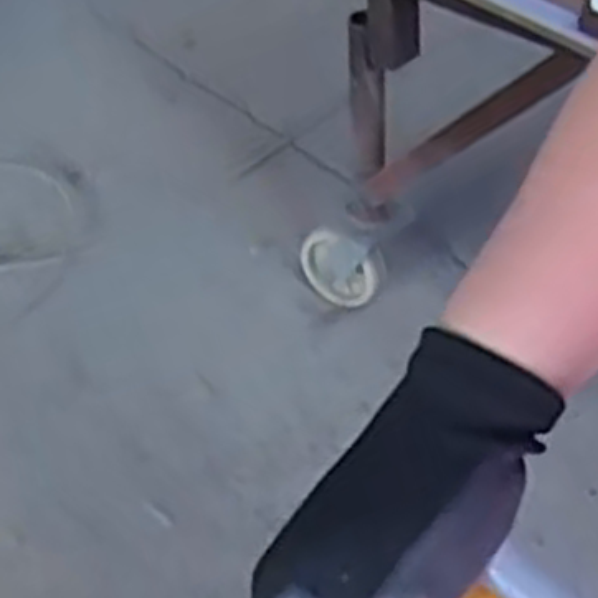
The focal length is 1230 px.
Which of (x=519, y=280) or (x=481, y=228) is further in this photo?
(x=481, y=228)

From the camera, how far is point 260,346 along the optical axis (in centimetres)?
180.0

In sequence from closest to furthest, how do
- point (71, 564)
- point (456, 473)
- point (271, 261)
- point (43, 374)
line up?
1. point (456, 473)
2. point (71, 564)
3. point (43, 374)
4. point (271, 261)

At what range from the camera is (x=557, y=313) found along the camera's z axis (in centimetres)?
37.9

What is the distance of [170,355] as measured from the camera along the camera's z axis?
1.794m

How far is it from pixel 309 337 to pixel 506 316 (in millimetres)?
1395

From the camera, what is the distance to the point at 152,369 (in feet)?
5.812

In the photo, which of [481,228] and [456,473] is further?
[481,228]

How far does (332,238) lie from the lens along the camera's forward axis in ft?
5.787

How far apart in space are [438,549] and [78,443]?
1.356 meters

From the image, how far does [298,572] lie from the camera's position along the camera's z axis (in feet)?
1.256

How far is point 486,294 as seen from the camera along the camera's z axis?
1.264 feet

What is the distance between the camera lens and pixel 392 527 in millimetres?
372

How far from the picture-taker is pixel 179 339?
5.934 ft

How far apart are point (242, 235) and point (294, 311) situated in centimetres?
19.8

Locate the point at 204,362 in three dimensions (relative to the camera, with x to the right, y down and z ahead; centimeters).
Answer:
(-13.3, 8.8, 178.6)

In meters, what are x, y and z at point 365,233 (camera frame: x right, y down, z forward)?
(0.093, -0.091, 1.717)

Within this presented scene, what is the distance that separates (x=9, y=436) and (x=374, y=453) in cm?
134.7

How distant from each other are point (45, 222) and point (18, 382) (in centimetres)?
34.8

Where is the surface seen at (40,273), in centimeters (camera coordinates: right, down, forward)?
(-38.7, -4.1, 189.4)

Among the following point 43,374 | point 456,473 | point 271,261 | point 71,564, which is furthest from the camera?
point 271,261

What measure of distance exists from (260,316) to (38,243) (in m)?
0.375

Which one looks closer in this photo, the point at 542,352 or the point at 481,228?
the point at 542,352
